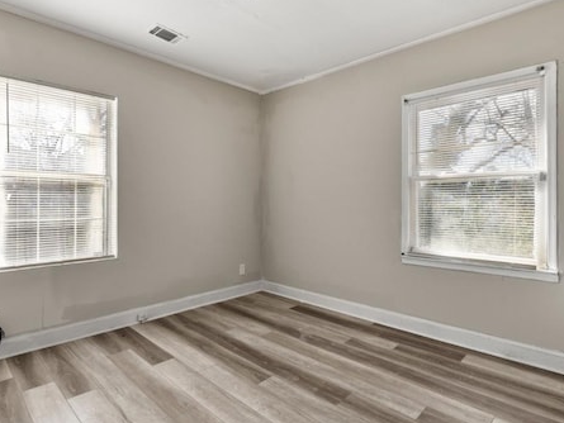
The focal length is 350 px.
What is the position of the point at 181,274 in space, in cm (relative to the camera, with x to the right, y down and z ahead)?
(-107, 66, 356)

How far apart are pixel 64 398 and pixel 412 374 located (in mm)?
2232

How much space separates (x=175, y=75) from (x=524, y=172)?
3.13 m

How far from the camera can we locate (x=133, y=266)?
10.2 ft

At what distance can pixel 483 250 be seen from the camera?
2953mm

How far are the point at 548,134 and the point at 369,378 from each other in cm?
207

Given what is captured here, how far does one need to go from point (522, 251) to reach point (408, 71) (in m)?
1.73

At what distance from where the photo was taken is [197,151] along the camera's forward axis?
3.68 meters

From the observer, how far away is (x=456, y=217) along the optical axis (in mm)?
3067

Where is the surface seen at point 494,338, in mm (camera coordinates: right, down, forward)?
(1577, 956, 2871)

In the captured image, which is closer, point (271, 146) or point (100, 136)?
point (100, 136)

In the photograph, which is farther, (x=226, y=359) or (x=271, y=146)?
(x=271, y=146)

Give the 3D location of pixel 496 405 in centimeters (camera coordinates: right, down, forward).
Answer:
(120, 111, 219)

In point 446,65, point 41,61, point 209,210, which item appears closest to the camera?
point 41,61

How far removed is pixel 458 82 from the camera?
299 centimetres

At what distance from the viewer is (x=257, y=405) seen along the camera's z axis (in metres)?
2.01

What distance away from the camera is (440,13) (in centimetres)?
274

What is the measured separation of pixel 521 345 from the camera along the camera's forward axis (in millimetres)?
2775

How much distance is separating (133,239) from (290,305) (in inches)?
72.6

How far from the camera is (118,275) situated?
299 cm

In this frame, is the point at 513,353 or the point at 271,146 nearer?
the point at 513,353

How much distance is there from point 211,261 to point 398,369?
2.14 metres

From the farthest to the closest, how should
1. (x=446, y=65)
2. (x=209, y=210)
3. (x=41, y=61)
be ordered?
(x=209, y=210) > (x=446, y=65) > (x=41, y=61)
